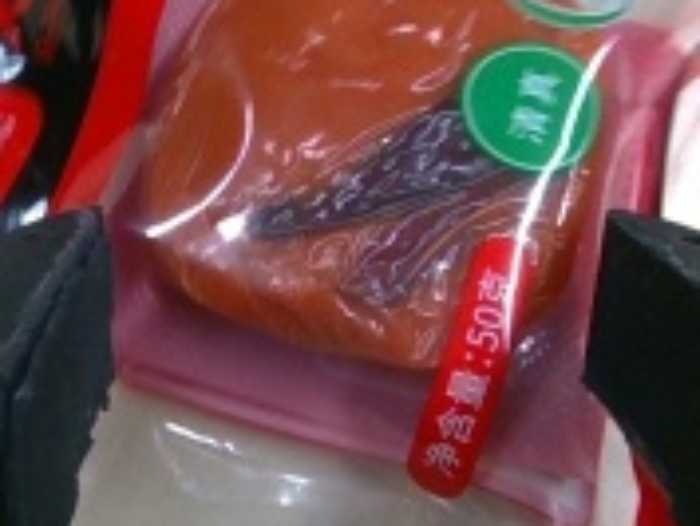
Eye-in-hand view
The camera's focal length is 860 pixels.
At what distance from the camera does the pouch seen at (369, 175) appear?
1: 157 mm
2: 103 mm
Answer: 2: 103 mm
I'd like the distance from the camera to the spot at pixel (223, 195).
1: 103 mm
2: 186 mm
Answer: 1: 103 mm
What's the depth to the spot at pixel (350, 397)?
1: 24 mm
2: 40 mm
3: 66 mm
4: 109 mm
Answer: 4: 109 mm
